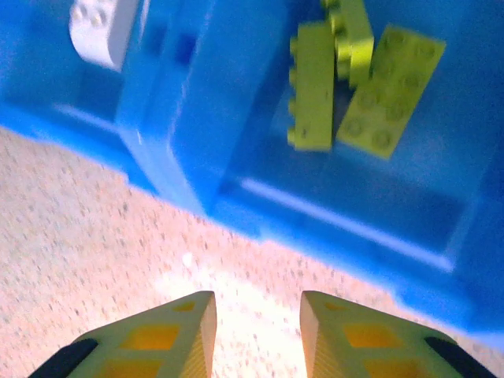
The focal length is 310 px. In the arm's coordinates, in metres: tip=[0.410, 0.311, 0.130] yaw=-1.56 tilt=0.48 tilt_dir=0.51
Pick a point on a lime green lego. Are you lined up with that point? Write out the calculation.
Lime green lego: at (406, 57)
Going straight down, the gripper lands at: (288, 255)
Gap right in the image ≈ 0.059 m
Gap up in the image ≈ 0.101 m
Image right, in the arm's axes = (cos(yaw), sin(yaw)) = (cos(-1.56), sin(-1.56)) = (0.011, -1.000)
Image up, in the arm's axes = (-sin(yaw), cos(yaw)) = (1.000, 0.011)
Move = gap right · image right + gap up · image up = 0.059 · (0.011, -1.000) + 0.101 · (1.000, 0.011) = (0.102, -0.058) m
Target = tip + move = (0.410, 0.311) + (0.102, -0.058) = (0.512, 0.253) m
Length of the move = √(0.102² + (-0.058)²) = 0.117 m
Lined up (within 0.02 m)? 0.117 ≥ 0.02, so no
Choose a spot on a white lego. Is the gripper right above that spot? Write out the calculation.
White lego: at (100, 23)
Going straight down, the gripper lands at: (288, 255)
Gap right in the image ≈ -0.125 m
Gap up in the image ≈ 0.142 m
Image right, in the arm's axes = (cos(yaw), sin(yaw)) = (cos(-1.56), sin(-1.56)) = (0.011, -1.000)
Image up, in the arm's axes = (-sin(yaw), cos(yaw)) = (1.000, 0.011)
Move = gap right · image right + gap up · image up = -0.125 · (0.011, -1.000) + 0.142 · (1.000, 0.011) = (0.141, 0.127) m
Target = tip + move = (0.410, 0.311) + (0.141, 0.127) = (0.551, 0.438) m
Length of the move = √(0.141² + 0.127²) = 0.190 m
Lined up (within 0.02 m)? 0.190 ≥ 0.02, so no
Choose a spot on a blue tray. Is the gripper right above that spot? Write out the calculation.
Blue tray: at (193, 121)
Going straight down, the gripper lands at: (288, 255)
Gap right in the image ≈ -0.025 m
Gap up in the image ≈ 0.059 m
Image right, in the arm's axes = (cos(yaw), sin(yaw)) = (cos(-1.56), sin(-1.56)) = (0.011, -1.000)
Image up, in the arm's axes = (-sin(yaw), cos(yaw)) = (1.000, 0.011)
Move = gap right · image right + gap up · image up = -0.025 · (0.011, -1.000) + 0.059 · (1.000, 0.011) = (0.059, 0.026) m
Target = tip + move = (0.410, 0.311) + (0.059, 0.026) = (0.469, 0.337) m
Length of the move = √(0.059² + 0.026²) = 0.064 m
Lined up (within 0.02 m)? 0.064 ≥ 0.02, so no
